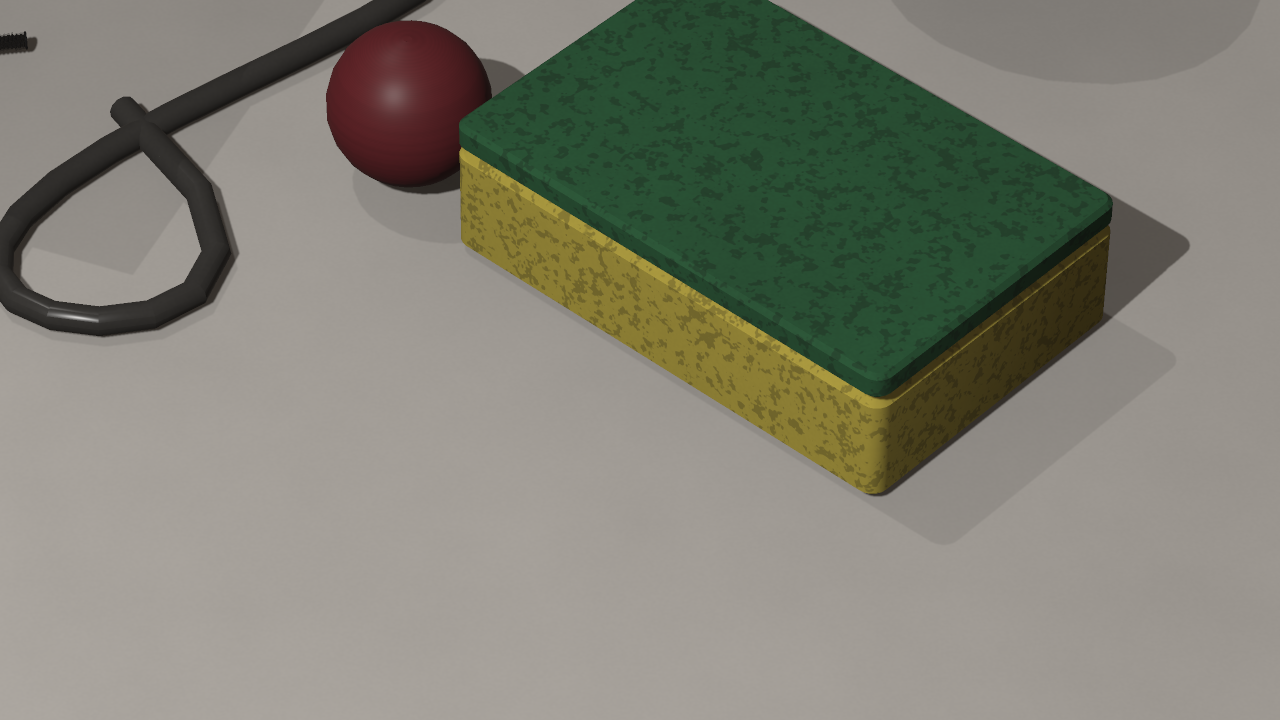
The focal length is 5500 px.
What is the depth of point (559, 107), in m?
1.062
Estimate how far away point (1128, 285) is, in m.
1.073
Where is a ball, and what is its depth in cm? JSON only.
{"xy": [404, 101], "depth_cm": 107.0}
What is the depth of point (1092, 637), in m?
1.002
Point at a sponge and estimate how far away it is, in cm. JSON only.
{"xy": [786, 227], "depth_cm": 103.7}
